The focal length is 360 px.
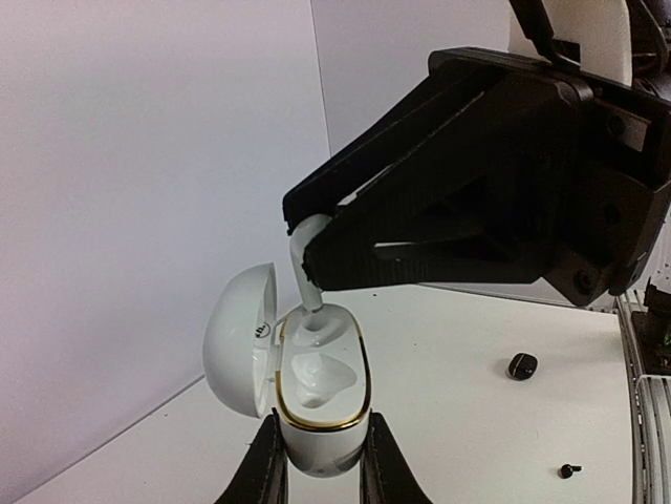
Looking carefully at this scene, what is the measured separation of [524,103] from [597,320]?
751 mm

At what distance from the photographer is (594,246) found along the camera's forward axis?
0.087 m

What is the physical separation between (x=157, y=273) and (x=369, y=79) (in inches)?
25.07

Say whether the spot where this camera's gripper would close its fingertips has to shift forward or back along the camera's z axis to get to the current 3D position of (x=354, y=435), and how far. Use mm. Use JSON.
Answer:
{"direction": "back", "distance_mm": 21}

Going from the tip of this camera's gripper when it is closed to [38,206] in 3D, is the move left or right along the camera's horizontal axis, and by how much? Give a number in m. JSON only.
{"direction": "left", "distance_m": 0.385}

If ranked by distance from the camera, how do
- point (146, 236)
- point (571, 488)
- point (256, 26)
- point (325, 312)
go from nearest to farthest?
point (325, 312) < point (571, 488) < point (146, 236) < point (256, 26)

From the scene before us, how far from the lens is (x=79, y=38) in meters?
0.366

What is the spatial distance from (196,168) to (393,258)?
57.2 cm

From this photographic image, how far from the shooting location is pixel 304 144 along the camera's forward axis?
83.1cm

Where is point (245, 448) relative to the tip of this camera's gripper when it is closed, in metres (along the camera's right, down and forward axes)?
(-0.114, 0.237, 0.355)

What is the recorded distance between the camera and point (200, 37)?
54.1cm

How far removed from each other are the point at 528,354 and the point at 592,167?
1.951 feet

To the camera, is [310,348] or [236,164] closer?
[310,348]

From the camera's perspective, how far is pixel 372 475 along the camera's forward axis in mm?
66

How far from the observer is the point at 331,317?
98 millimetres

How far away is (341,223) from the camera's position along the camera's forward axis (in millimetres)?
84

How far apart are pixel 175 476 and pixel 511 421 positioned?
480mm

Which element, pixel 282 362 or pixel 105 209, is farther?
pixel 105 209

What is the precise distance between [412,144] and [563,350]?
632 millimetres

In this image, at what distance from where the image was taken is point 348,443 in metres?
0.072

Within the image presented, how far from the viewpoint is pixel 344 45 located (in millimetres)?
787

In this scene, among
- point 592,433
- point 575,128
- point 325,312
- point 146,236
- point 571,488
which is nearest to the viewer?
point 575,128

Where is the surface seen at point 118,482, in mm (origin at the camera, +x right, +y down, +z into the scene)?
(-298, 340, 377)

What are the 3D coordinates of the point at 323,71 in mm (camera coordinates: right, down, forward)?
(-5, -447, 846)

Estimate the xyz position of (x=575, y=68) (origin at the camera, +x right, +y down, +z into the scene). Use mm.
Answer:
(81, -57, 86)

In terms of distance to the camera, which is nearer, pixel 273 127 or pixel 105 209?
pixel 105 209

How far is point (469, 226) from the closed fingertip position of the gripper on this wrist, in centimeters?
7.6
